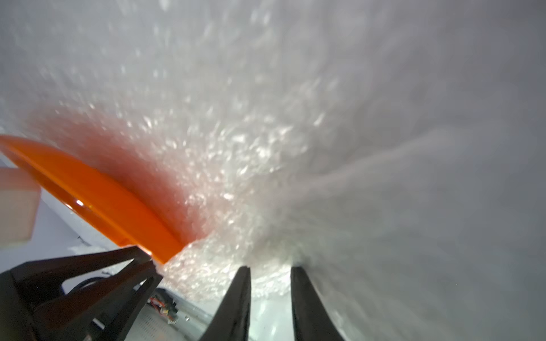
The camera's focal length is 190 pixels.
The bubble wrap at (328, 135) sits on which side of the fingers, left or right?
A: right
B: left
A: right
As viewed from the wrist camera, by how much is the bubble wrap above or below the gripper's line?
A: 7.2cm down
B: 7.2cm up
B: 7.2cm up
